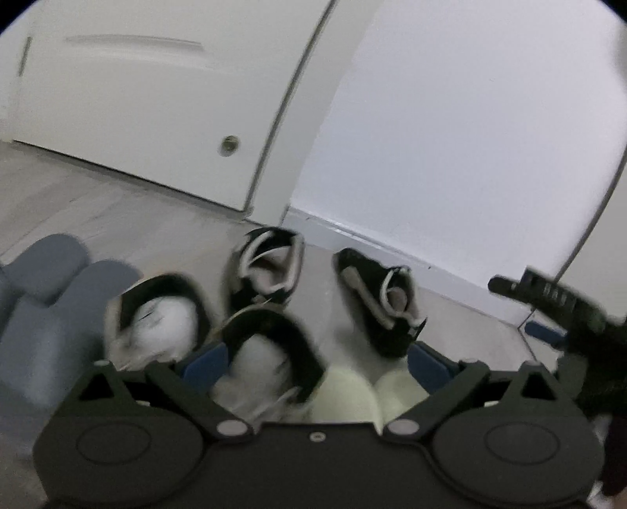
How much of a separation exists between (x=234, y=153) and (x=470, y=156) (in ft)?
1.507

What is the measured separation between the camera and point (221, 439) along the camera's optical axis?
0.054 metres

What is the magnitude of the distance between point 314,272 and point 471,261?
0.376 metres

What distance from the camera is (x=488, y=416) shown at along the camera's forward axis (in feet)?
0.189

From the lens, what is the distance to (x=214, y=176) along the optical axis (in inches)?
20.93

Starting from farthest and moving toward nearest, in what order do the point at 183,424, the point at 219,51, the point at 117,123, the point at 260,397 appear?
the point at 117,123, the point at 219,51, the point at 260,397, the point at 183,424

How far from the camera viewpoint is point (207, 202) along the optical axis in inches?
22.20

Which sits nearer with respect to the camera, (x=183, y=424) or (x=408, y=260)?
(x=183, y=424)

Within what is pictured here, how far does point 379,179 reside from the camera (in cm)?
53.9

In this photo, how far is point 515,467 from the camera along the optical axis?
0.129ft

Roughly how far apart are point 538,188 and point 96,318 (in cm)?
81.6

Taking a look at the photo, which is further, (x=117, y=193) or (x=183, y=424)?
(x=117, y=193)

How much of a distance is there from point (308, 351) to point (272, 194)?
1.217 ft

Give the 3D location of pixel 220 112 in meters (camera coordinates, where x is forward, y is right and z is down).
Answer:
(0.464, -0.185, -0.299)

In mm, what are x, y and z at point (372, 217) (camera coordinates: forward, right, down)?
(582, 105, -115)

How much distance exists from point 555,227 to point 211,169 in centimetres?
80.8

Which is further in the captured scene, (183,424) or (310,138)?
(310,138)

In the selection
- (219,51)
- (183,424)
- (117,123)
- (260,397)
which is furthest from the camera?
(117,123)

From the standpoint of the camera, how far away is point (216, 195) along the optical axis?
0.554 meters

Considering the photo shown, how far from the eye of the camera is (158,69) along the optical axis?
15.88 inches

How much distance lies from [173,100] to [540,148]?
2.509 feet

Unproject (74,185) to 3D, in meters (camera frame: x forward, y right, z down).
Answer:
(0.430, -0.508, -0.184)

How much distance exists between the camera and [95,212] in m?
0.407
